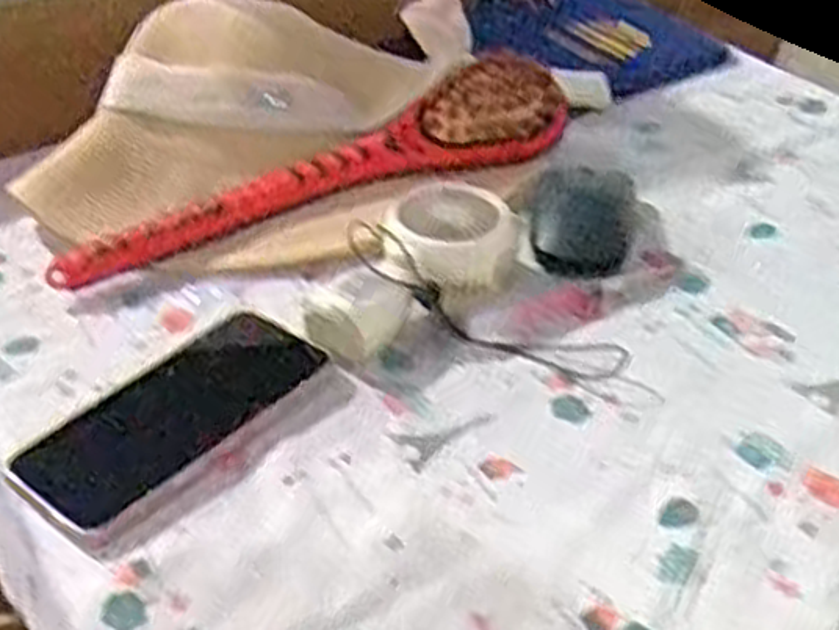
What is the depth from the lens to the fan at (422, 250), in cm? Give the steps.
Edges: (303, 332), (517, 215)
Actual size parallel to the image plane: about 12.6 cm
Apparent size = sqrt((517 - 303)^2 + (332 - 215)^2) = 244 px
Focal length: about 1160 px
Distance from the camera = focal length * actual size / apparent size = 1160 * 12.6 / 244 = 59.9 cm
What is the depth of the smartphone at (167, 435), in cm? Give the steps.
Edges: (42, 500), (290, 333)
Actual size parallel to the image plane: about 14.2 cm
Apparent size = sqrt((290 - 42)^2 + (500 - 333)^2) = 299 px
Distance from the camera = focal length * actual size / apparent size = 1160 * 14.2 / 299 = 55.1 cm
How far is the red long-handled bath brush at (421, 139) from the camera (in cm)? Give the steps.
Edges: (64, 290), (544, 66)
Actual size parallel to the image plane: about 31.3 cm
Apparent size = sqrt((544 - 64)^2 + (290 - 66)^2) = 530 px
Distance from the camera = focal length * actual size / apparent size = 1160 * 31.3 / 530 = 68.5 cm
